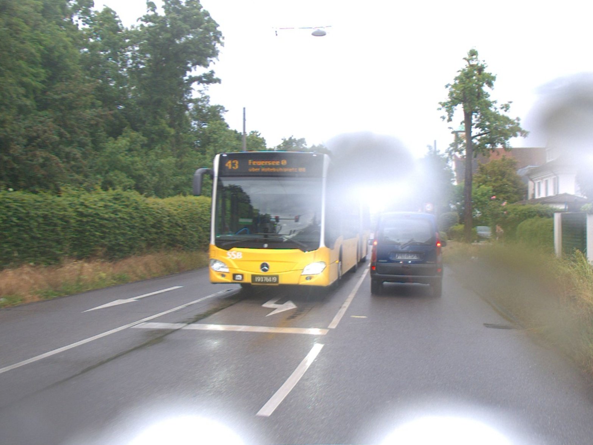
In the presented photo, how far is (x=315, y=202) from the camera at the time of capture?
44.6 feet

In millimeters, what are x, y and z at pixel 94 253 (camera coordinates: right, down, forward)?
(-5415, 784, 16568)

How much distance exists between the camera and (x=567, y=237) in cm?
2208

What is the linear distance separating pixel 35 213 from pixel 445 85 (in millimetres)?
20509

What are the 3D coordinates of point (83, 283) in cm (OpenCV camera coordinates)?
(-500, 137, 1452)

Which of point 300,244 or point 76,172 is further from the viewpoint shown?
point 76,172

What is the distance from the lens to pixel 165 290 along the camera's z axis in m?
14.1

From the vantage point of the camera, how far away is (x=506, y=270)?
12.7 metres

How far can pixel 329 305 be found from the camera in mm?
11911

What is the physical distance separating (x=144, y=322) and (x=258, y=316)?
1805 mm

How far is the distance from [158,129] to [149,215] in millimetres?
19082

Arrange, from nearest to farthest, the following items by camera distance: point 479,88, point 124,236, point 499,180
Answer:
point 124,236
point 479,88
point 499,180

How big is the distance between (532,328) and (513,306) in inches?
101

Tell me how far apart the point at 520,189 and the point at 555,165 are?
21.9 m

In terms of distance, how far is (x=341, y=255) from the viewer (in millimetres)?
15365

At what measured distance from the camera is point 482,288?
14.9 m

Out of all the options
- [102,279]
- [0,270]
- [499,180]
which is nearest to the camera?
[0,270]

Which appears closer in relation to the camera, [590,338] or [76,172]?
[590,338]

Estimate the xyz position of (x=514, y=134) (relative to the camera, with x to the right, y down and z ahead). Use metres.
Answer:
(10.14, -3.92, 28.28)

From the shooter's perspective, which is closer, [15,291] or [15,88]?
[15,291]

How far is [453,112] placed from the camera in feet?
97.7

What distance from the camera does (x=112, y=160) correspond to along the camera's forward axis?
28782 mm

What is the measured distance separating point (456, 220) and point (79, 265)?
181ft
